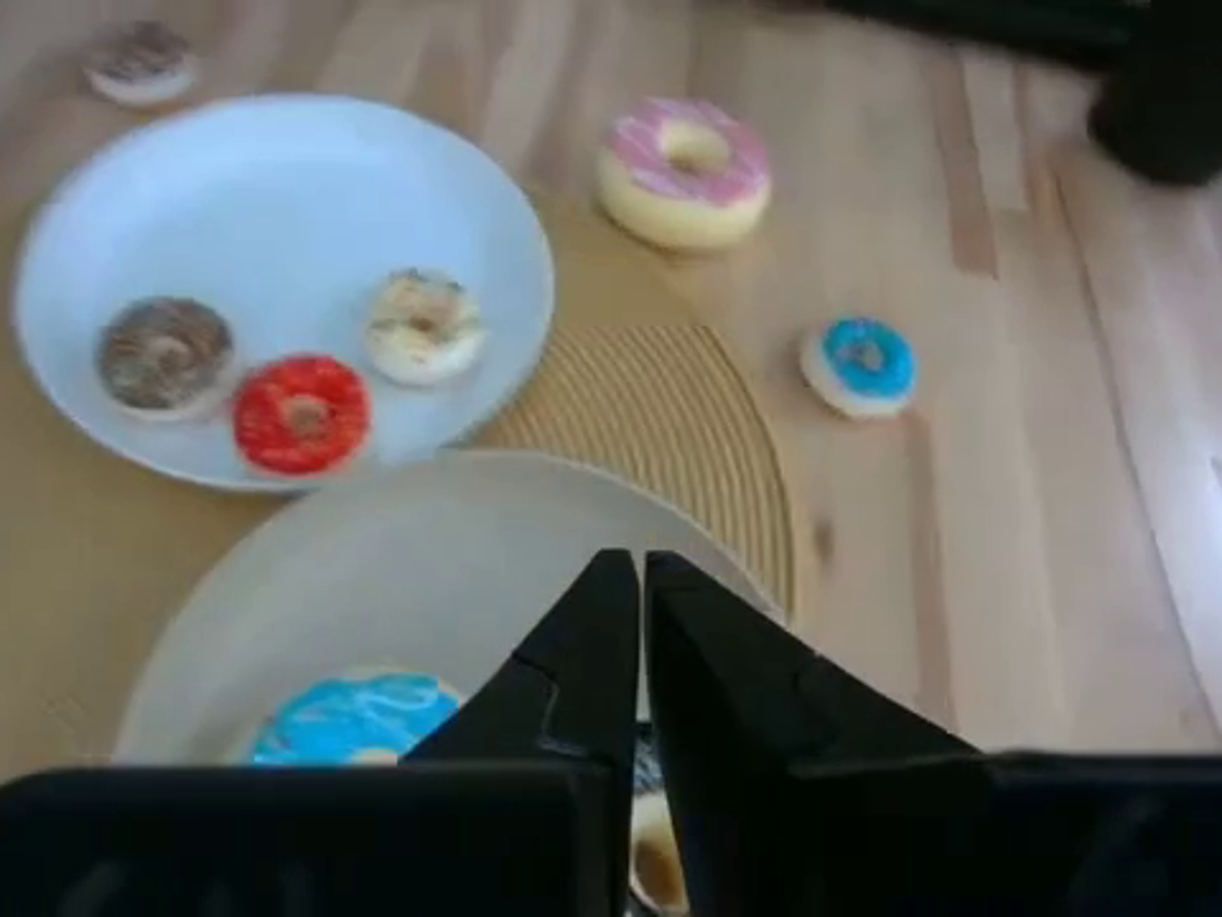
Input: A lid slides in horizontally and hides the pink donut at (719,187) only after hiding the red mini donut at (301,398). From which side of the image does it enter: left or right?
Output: left
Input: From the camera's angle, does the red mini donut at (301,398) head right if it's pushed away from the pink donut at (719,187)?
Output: no
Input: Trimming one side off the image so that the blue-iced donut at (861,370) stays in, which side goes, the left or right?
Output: left
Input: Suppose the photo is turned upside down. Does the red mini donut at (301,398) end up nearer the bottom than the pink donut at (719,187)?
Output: no
